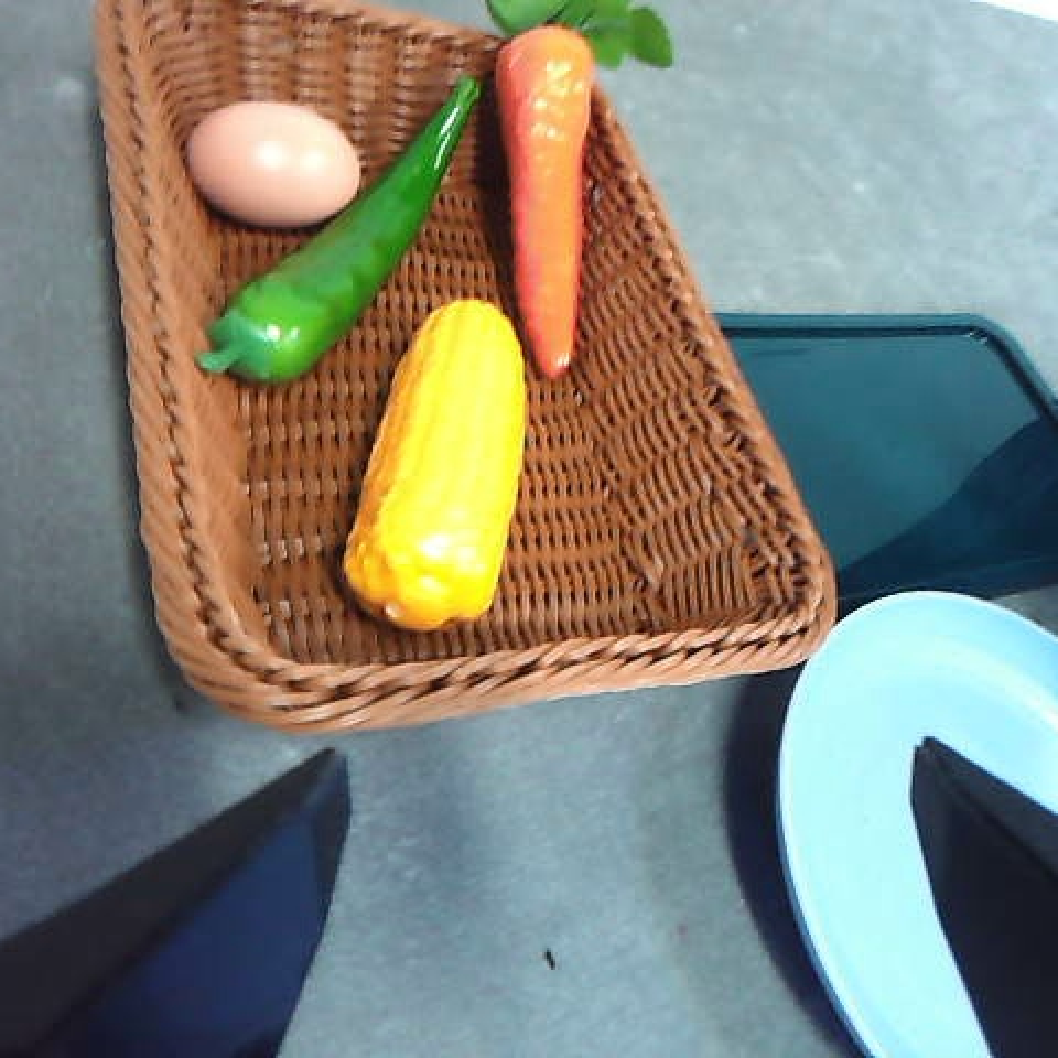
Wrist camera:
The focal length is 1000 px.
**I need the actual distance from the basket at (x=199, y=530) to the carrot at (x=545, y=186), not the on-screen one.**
Around 218 millimetres

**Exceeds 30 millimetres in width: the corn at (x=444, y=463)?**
Yes

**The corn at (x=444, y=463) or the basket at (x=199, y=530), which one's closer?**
The basket

